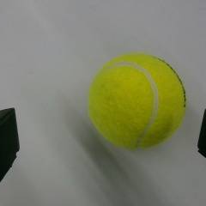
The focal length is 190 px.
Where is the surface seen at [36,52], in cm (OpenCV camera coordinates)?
(-6.6, -5.0, 18.1)

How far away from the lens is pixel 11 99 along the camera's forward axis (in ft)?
0.543

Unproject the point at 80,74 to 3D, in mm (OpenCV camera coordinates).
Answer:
(-22, -27, 176)

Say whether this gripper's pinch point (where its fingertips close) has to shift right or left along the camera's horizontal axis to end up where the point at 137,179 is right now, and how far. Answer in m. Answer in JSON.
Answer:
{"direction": "right", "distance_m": 0.025}

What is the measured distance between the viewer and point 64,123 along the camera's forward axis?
162mm

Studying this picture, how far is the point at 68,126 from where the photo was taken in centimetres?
16.1

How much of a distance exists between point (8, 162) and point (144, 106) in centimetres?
7.2

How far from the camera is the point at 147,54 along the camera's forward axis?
0.612ft

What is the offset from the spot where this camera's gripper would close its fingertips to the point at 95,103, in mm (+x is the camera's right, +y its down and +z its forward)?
(-7, -6, 4)

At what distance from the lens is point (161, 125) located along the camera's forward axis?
0.354 ft

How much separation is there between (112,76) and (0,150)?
71mm

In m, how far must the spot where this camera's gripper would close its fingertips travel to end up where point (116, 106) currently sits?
0.009

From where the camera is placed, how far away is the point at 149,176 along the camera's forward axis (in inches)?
6.00

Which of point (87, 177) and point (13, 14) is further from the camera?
point (13, 14)

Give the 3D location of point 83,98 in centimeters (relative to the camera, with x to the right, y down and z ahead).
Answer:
(-1.8, -0.4, 16.9)

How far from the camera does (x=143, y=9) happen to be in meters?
0.202

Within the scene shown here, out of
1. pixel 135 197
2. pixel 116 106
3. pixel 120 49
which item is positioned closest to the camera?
pixel 116 106

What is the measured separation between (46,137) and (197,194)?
0.130m

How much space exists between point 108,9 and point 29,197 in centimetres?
19.4

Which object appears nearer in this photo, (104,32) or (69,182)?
(69,182)

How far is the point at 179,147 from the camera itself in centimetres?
16.0

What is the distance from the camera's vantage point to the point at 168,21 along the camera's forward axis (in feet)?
0.653

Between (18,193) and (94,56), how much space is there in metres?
0.137

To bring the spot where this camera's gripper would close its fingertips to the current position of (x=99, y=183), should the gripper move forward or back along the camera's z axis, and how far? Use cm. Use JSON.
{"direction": "forward", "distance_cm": 3.6}

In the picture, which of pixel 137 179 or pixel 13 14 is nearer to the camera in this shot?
pixel 137 179

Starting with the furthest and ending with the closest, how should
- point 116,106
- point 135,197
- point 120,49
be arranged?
1. point 120,49
2. point 135,197
3. point 116,106
